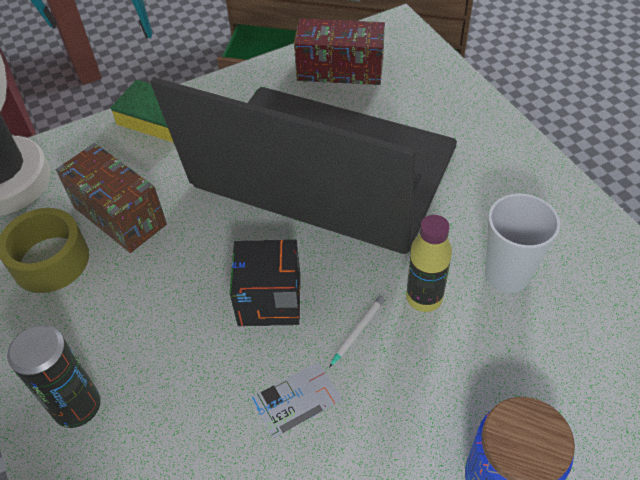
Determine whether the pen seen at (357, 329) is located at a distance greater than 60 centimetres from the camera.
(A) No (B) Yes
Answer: B
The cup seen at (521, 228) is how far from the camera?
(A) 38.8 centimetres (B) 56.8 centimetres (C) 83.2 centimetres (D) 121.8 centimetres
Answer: C
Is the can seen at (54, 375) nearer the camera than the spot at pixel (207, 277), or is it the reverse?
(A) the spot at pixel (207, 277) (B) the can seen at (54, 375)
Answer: B
